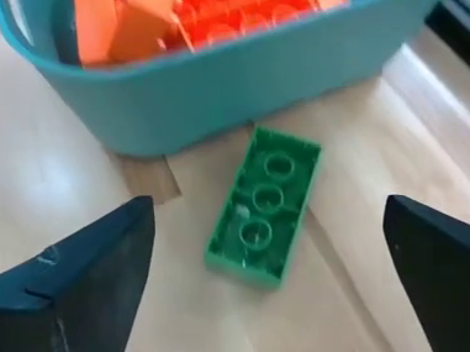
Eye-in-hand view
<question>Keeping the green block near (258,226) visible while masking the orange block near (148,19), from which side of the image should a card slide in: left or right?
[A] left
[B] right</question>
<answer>[A]</answer>
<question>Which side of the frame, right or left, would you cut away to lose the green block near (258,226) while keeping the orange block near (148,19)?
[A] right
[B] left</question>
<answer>[A]</answer>
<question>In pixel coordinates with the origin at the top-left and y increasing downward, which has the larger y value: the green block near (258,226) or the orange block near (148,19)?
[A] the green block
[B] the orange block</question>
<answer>[A]</answer>
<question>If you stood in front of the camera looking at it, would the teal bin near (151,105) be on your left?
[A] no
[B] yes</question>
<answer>[A]</answer>
